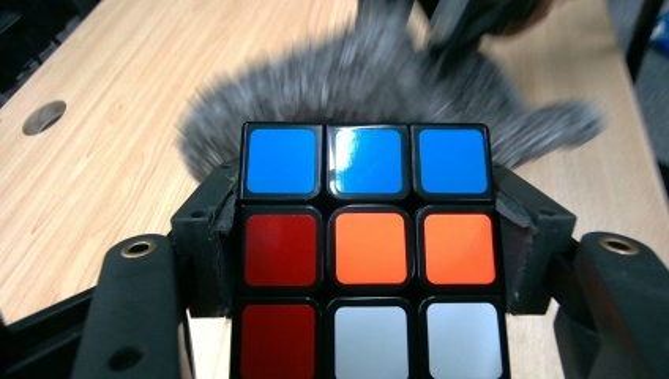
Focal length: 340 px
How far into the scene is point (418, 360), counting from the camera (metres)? 0.072 metres
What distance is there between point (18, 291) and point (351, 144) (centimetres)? 29.1 centimetres
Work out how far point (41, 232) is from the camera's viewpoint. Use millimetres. 268 millimetres
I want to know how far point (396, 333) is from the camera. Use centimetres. 7.3 centimetres
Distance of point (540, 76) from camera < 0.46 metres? yes
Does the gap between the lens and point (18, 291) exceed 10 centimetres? yes
